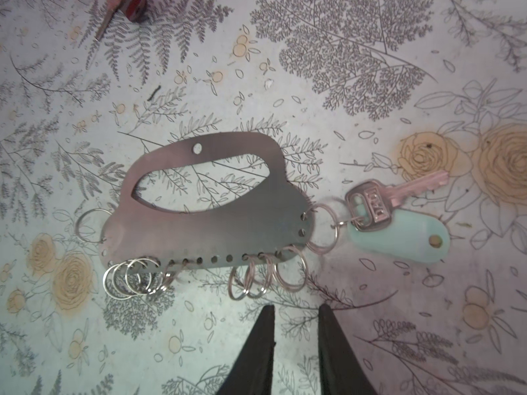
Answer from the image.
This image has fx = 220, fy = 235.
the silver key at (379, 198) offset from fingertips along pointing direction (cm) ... 4.5
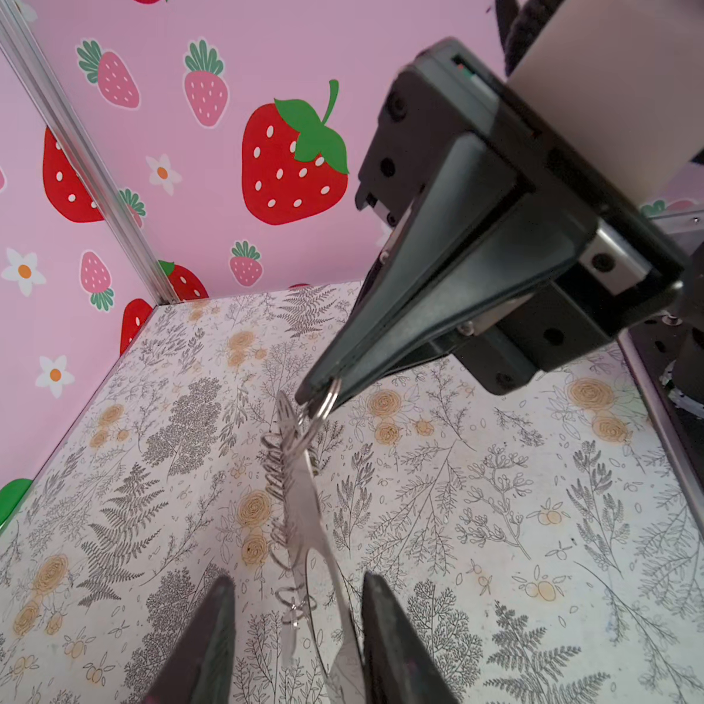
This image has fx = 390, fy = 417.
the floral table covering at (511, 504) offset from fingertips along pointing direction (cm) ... 19.5
